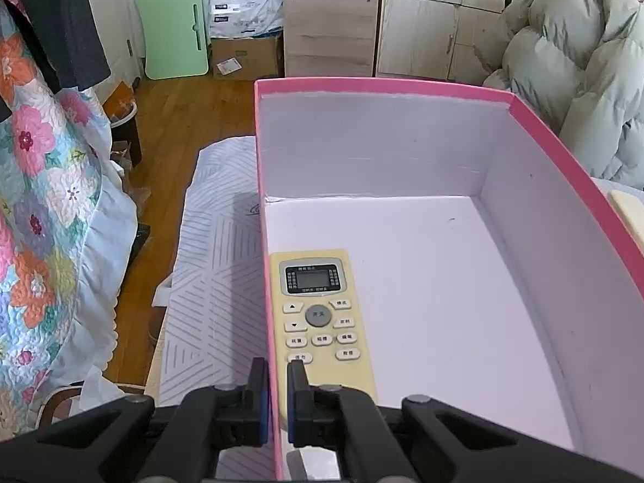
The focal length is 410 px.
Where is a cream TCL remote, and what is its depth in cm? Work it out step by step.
Pixel: (319, 329)
Endpoints: (274, 338), (365, 330)
Apparent size = √((365 - 274)² + (338 - 330)²) = 91 px
Physical size ≈ 5.5 cm
Depth = focal length × physical size / apparent size = 410 × 5.5 / 91 = 24.8 cm
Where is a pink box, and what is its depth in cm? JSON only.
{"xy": [510, 300], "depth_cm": 26.7}
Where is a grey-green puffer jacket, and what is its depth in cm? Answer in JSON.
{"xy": [574, 43], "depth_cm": 64.4}
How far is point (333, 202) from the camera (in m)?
0.332
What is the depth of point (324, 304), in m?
0.252
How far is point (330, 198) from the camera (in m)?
0.333
